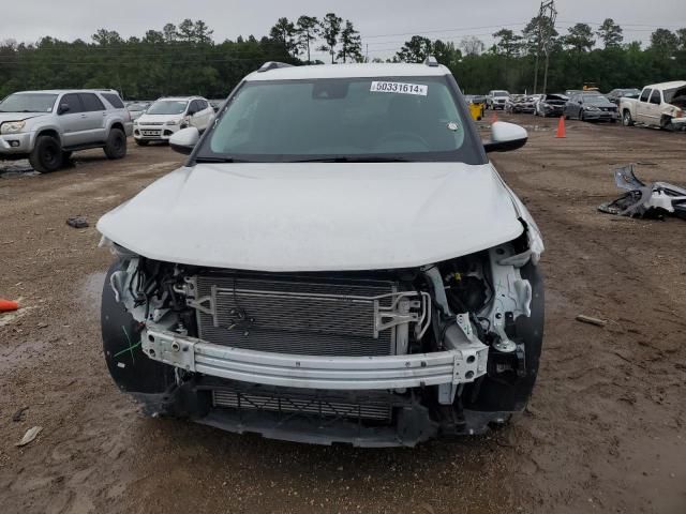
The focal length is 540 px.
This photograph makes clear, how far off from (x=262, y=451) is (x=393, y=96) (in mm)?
2388

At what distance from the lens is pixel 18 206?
9.34 metres

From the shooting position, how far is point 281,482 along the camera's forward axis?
2578 mm

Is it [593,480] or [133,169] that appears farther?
[133,169]

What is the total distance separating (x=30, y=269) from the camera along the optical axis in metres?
5.84

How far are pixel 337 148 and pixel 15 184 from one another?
1084 centimetres

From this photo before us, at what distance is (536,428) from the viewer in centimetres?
296

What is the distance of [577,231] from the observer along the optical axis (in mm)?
6965

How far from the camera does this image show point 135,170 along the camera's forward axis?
13047 mm

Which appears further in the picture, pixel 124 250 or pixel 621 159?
pixel 621 159

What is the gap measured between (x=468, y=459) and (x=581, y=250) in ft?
13.7

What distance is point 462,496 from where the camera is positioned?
248cm

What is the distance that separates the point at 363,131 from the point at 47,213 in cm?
698

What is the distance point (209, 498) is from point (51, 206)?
26.9 ft

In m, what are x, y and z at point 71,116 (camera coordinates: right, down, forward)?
(-6.60, -3.42, 13.23)

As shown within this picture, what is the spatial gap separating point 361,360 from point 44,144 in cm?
1287

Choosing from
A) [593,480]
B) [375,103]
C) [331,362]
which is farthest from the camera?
[375,103]

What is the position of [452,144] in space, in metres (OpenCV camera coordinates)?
(0.68, -0.70, 3.37)

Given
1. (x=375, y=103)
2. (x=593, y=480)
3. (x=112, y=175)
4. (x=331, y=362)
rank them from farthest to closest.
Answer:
(x=112, y=175)
(x=375, y=103)
(x=593, y=480)
(x=331, y=362)

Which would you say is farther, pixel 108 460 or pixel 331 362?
pixel 108 460

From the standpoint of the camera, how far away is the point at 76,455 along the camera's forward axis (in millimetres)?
2795

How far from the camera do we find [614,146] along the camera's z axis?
16844 millimetres

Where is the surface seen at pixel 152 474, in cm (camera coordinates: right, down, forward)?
(-92, 106, 264)
